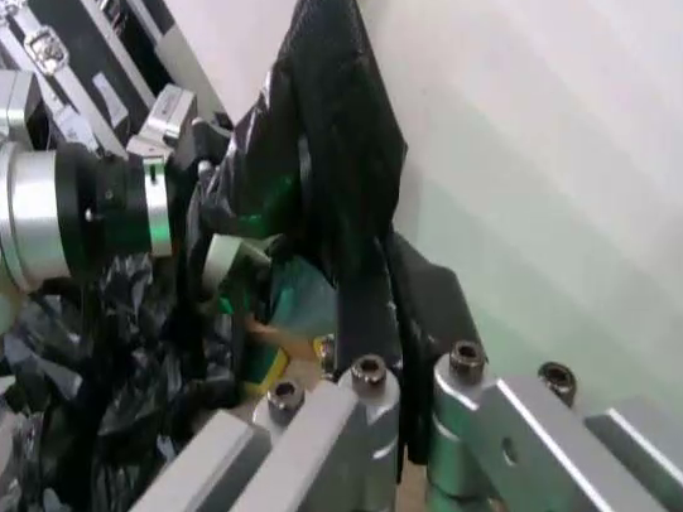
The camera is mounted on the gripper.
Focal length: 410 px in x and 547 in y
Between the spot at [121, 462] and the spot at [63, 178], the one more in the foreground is the spot at [63, 178].
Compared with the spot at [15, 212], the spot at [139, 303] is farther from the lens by 529 millimetres.
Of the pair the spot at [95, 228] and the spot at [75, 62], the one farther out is the spot at [75, 62].
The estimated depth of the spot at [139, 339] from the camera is 759 millimetres.
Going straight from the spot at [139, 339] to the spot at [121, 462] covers 167 millimetres.
